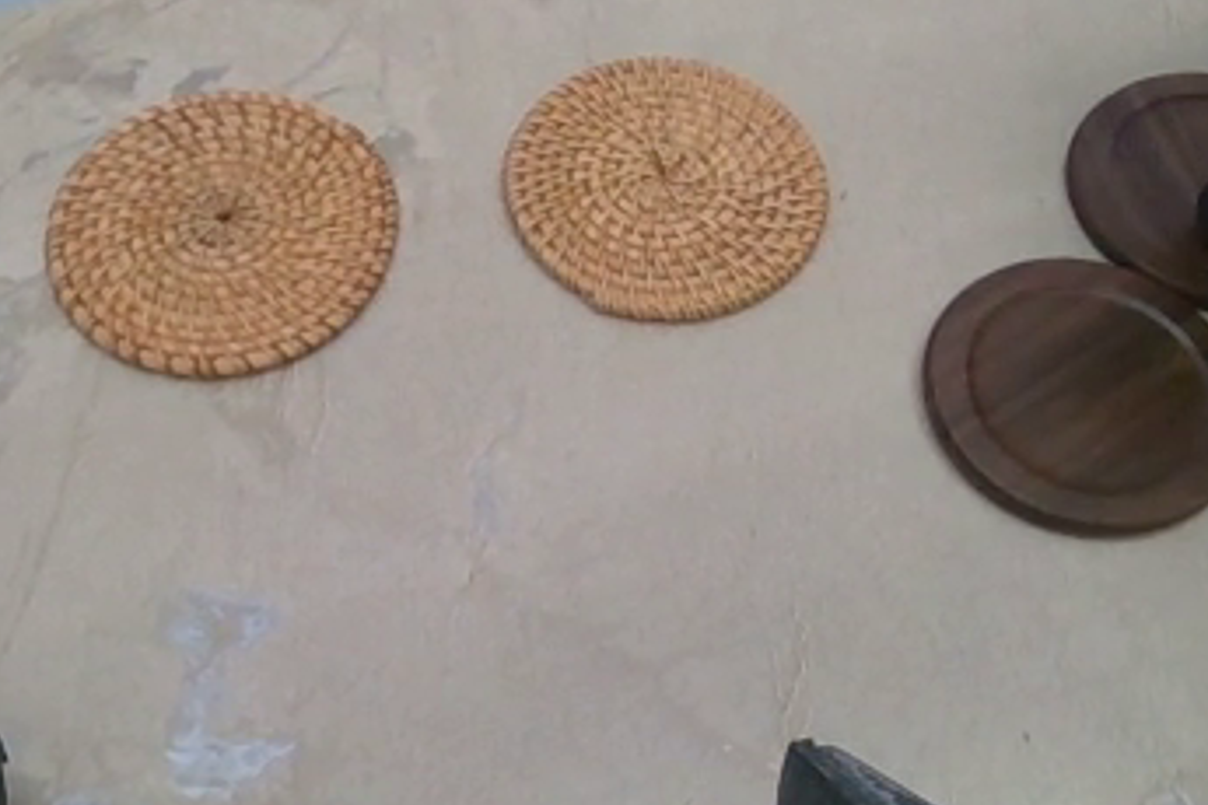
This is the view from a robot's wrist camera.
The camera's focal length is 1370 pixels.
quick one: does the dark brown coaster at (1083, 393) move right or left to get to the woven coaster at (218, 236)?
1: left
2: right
1
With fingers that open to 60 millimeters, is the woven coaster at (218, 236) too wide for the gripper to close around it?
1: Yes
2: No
1
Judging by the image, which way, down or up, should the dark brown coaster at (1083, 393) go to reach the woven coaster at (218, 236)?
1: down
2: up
2
